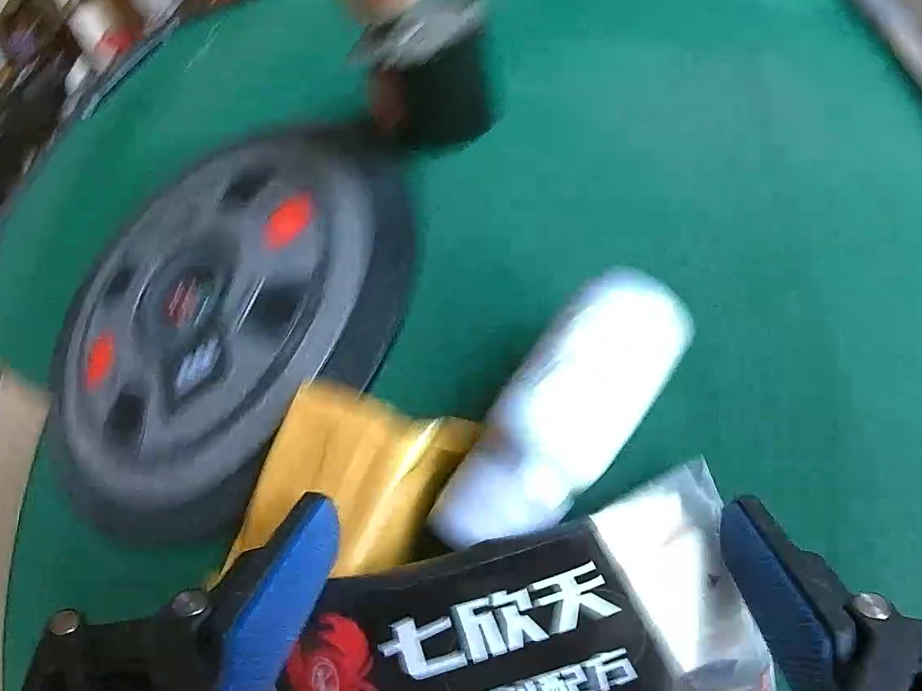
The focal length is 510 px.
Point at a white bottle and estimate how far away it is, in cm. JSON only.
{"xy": [584, 388], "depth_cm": 12.6}
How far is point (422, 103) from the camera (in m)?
0.191
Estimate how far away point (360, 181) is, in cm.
21.4
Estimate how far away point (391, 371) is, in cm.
17.0
